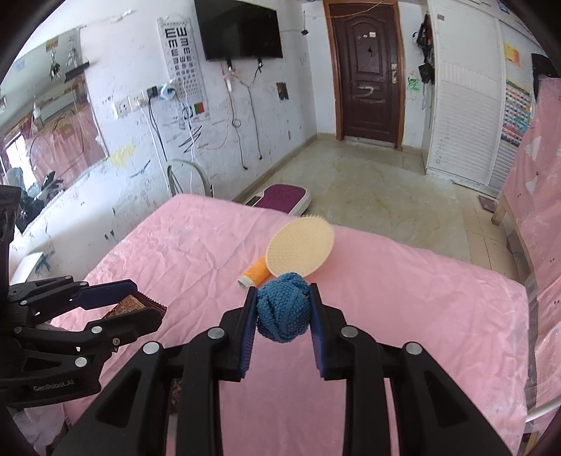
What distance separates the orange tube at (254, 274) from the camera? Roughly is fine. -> 21 cm.
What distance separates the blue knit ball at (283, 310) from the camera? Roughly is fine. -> 10 cm.
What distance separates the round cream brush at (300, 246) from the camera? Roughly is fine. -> 21 cm.
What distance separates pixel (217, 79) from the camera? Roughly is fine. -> 109 cm.
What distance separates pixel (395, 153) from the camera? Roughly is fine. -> 222 cm.
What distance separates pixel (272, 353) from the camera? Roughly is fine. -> 16 cm.
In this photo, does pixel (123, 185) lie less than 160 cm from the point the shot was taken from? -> Yep.
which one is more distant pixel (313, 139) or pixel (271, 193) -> Pixel (313, 139).
